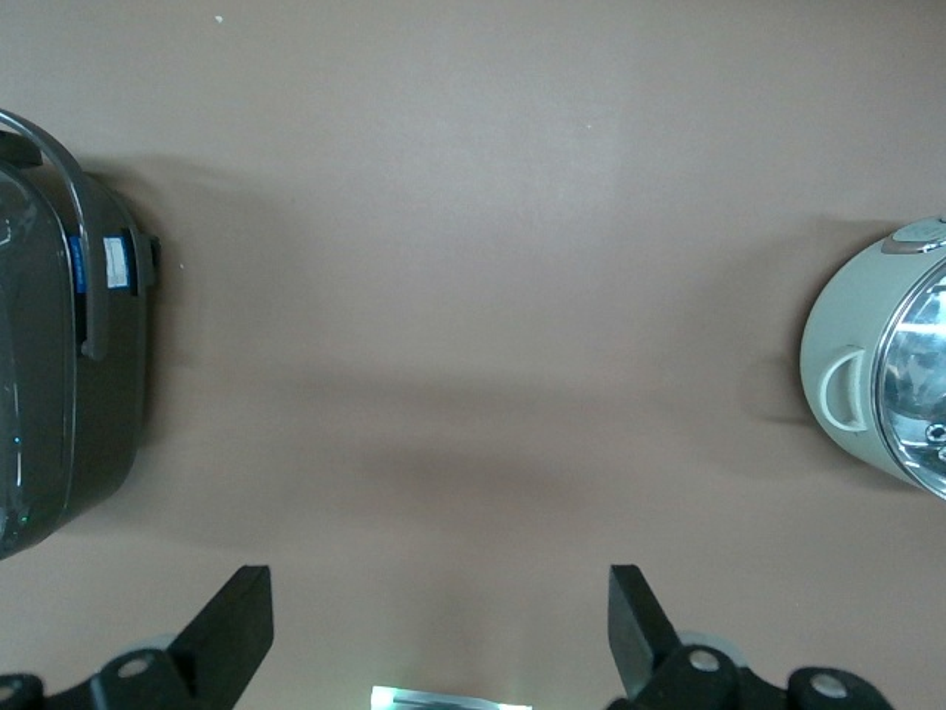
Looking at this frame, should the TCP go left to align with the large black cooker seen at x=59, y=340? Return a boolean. true
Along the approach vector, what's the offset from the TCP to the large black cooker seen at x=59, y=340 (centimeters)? The approach depth from the fingertips to the large black cooker seen at x=59, y=340 is about 30.0cm.
